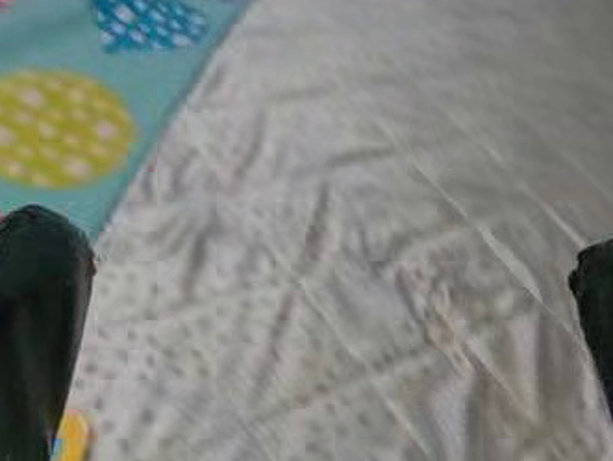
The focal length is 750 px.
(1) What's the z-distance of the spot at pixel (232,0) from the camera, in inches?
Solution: Approximately 32.1in.
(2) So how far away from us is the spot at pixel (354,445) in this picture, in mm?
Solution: About 505mm from the camera.
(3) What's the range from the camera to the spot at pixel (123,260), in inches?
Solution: Depth: 21.4in.
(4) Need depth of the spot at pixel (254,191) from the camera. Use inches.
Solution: Estimated at 25.0in.
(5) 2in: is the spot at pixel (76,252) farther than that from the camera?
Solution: yes
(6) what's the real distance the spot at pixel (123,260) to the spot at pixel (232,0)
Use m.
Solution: About 0.388m apart.
